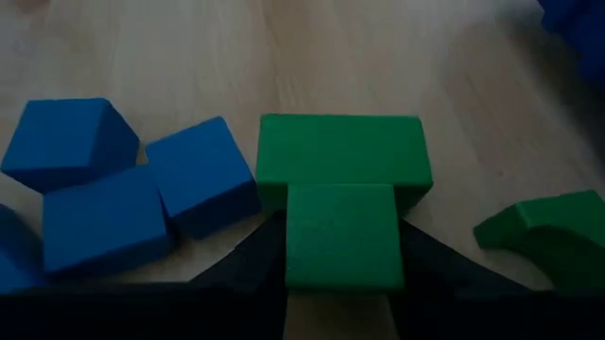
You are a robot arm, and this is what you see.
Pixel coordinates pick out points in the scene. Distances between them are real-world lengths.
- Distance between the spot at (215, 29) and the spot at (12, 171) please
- About 121 mm.
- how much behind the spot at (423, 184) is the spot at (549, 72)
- Roughly 74 mm farther from the camera.
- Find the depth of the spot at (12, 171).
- Roughly 103 mm.
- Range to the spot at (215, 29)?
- That's 178 mm.
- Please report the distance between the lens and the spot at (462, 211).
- About 128 mm.
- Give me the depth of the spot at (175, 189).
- About 101 mm from the camera.
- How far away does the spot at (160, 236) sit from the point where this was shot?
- I'd say 99 mm.
